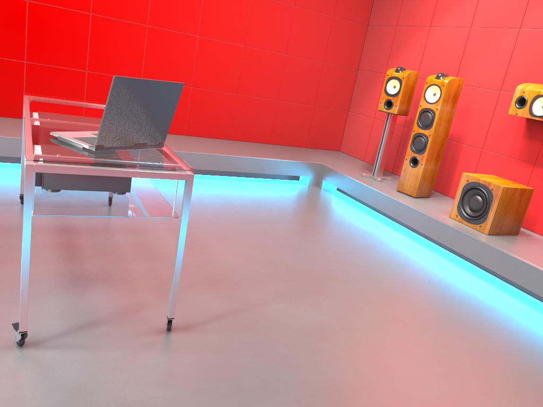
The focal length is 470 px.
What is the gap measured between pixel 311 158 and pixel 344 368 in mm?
3287

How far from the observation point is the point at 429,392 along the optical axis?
1.85m

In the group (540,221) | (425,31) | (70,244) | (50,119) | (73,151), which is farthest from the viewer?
(425,31)

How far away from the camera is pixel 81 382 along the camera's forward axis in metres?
1.55

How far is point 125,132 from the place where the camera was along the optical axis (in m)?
1.76

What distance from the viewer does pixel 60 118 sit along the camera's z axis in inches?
86.3

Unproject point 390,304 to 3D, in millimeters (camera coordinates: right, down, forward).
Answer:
(643, 546, 2542)

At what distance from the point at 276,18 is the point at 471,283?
11.0ft

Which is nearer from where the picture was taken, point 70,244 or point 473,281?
point 70,244

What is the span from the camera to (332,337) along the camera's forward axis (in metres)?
2.11

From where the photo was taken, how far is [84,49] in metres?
4.24

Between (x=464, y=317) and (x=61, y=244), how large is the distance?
7.24 ft

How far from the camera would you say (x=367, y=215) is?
4.19 meters

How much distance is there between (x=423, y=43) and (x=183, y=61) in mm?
2403

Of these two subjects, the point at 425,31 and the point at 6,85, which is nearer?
the point at 6,85

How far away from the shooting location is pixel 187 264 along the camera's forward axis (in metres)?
2.55

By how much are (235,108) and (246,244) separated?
96.5 inches

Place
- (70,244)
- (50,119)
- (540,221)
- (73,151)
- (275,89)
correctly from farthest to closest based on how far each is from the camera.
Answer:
(275,89), (540,221), (70,244), (50,119), (73,151)

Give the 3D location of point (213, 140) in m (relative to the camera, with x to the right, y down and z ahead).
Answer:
(-0.61, -0.67, 4.98)

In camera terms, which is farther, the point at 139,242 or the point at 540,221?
the point at 540,221

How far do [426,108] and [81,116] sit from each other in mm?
2753

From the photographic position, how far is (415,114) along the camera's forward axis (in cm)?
477

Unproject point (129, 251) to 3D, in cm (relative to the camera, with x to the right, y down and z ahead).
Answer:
(-78, 26, 258)
